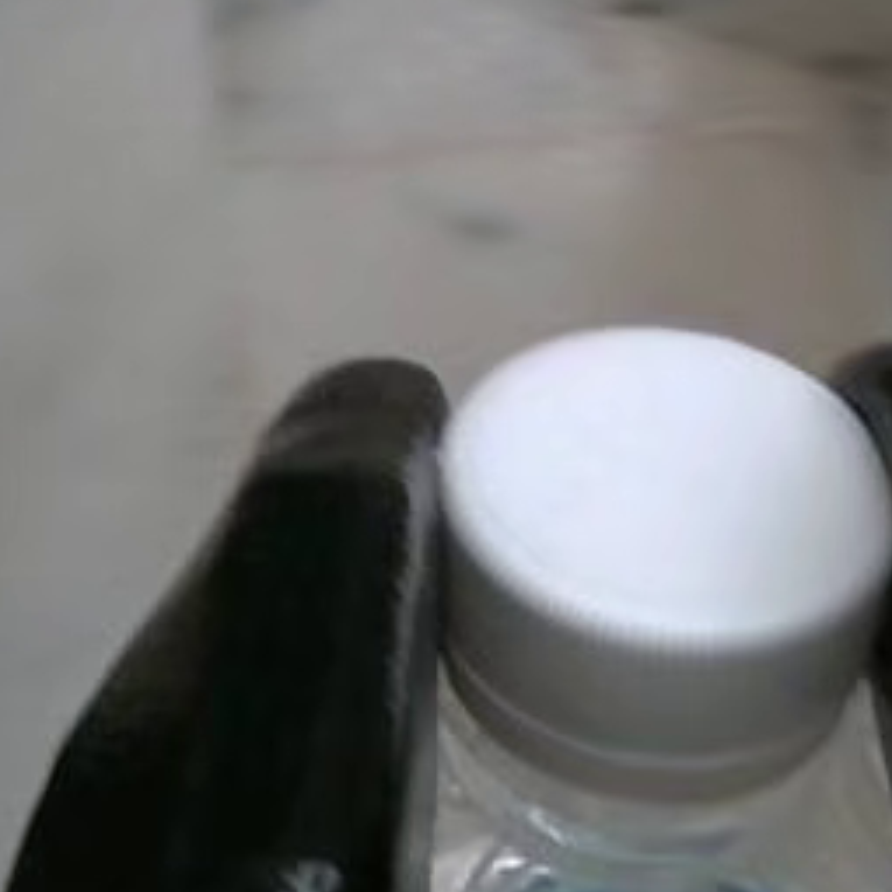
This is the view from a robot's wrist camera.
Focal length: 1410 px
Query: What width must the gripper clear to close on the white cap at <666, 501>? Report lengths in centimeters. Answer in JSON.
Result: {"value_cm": 2.5}
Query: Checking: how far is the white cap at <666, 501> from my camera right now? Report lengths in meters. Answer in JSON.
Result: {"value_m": 0.082}
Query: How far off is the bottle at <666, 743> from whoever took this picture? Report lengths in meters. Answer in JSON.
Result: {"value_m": 0.082}
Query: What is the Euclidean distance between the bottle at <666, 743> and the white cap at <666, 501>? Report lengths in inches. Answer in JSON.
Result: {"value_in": 0.6}
